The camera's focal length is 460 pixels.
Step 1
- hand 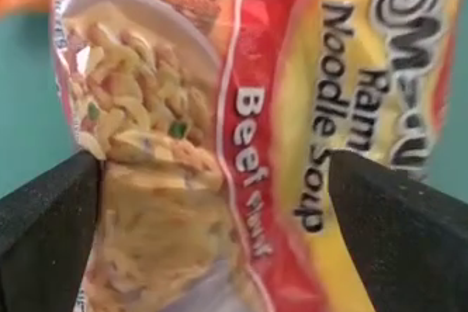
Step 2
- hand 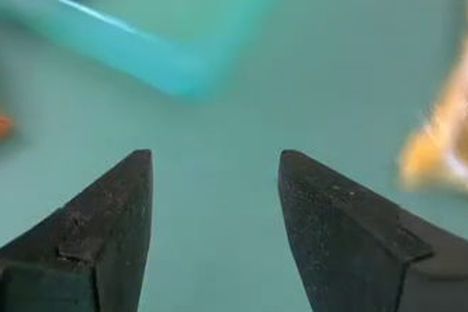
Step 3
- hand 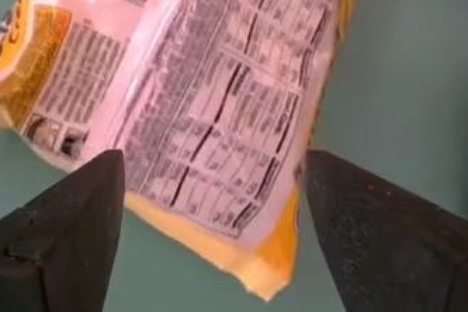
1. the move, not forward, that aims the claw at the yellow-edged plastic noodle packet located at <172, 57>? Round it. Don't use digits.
left by one centimetre, then up by two centimetres
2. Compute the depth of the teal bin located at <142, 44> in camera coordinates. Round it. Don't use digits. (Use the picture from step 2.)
twenty-two centimetres
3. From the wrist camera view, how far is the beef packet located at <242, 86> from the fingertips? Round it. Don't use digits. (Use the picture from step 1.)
two centimetres
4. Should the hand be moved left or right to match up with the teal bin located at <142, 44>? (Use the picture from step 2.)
left
